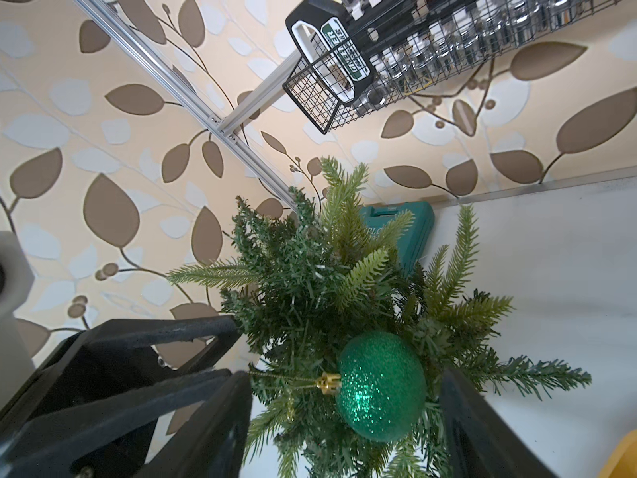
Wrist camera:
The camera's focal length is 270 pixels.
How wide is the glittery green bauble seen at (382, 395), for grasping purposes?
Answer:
4.8 centimetres
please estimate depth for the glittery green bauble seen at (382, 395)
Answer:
14.4 centimetres
